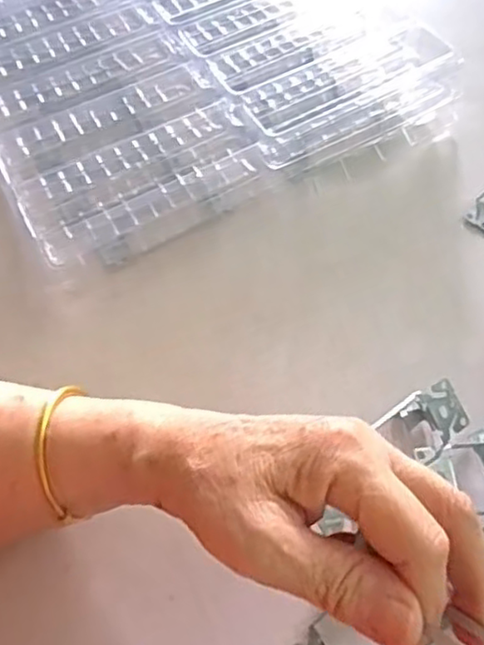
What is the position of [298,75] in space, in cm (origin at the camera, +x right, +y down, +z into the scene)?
(4.4, -19.5, 49.3)

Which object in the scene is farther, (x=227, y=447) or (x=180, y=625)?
(x=180, y=625)

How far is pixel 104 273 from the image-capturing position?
0.460 m

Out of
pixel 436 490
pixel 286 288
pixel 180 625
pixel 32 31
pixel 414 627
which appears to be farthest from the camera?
pixel 32 31

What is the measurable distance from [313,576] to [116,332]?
9.22 inches

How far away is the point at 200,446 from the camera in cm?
28.4

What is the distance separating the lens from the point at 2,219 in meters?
0.501

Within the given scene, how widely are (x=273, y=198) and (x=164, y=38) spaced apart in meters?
0.171

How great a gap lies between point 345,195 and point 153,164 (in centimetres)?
14.3

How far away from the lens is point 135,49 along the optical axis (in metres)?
0.528

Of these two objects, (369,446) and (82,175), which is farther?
(82,175)

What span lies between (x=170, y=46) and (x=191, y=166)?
0.421ft

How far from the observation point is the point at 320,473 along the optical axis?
257 mm

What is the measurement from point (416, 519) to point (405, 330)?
0.186 m

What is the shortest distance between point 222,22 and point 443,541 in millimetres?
461

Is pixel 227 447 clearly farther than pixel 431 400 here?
No

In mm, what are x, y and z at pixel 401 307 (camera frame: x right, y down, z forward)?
(104, -11, 426)

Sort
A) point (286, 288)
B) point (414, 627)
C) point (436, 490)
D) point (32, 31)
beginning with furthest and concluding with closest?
point (32, 31), point (286, 288), point (436, 490), point (414, 627)

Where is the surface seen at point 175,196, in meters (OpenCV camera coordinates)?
(-0.046, -0.088, 0.450)

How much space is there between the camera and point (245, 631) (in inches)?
13.77

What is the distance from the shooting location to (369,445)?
0.876 feet

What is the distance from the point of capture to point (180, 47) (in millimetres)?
513

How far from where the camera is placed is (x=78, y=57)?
1.772 feet
